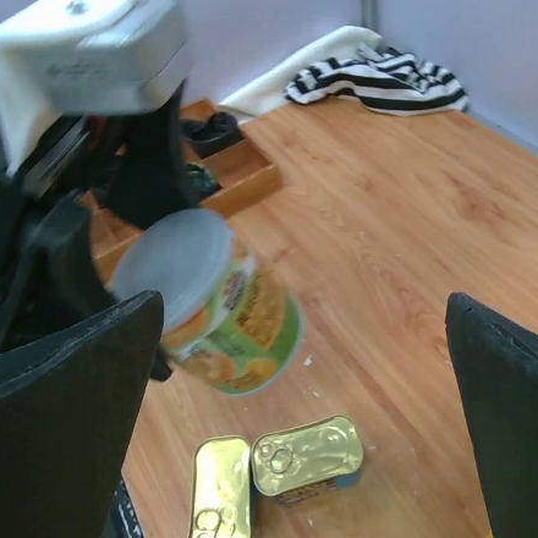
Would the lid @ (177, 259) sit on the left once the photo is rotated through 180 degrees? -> no
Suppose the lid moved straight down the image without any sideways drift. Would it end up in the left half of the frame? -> yes
